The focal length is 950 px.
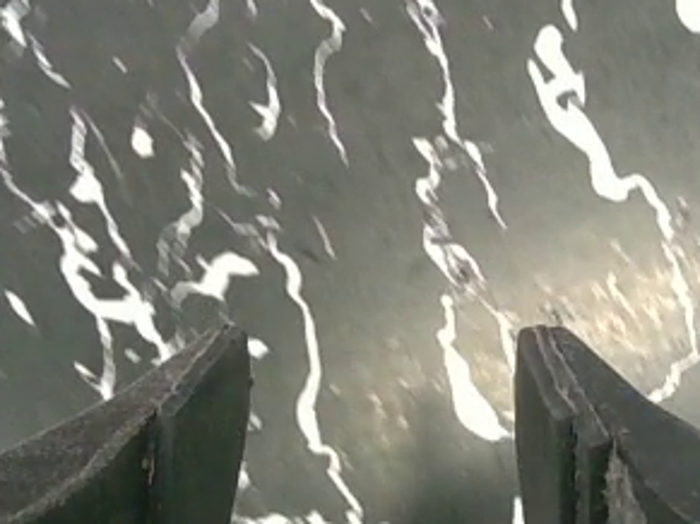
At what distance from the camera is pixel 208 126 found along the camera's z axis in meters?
0.28

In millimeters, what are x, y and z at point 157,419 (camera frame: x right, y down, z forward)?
(-20, 16, 102)

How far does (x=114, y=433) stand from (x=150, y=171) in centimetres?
19.2

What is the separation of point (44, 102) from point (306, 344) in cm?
11.1

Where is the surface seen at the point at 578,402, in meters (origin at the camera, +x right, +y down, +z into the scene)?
(0.026, 0.016, 0.105)

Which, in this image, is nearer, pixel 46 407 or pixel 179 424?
pixel 179 424

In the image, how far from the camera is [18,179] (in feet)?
0.95

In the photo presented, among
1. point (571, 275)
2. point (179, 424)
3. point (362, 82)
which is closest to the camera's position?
point (179, 424)

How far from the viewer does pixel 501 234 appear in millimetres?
258

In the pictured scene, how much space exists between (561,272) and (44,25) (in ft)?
0.57

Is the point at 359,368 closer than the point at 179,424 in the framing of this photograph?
No

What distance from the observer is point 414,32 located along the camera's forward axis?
273 mm

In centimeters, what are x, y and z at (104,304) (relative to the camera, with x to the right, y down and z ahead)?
(-7.0, 1.2, 27.8)

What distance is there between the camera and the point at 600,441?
93 mm

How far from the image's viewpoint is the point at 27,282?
0.28 m

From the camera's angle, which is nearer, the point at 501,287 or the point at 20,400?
the point at 501,287

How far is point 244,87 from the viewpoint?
0.920 ft

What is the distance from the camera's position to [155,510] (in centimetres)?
9.5

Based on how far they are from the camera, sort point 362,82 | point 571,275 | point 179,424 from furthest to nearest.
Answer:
point 362,82, point 571,275, point 179,424

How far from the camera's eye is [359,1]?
0.911 ft

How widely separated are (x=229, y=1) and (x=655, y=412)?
218mm
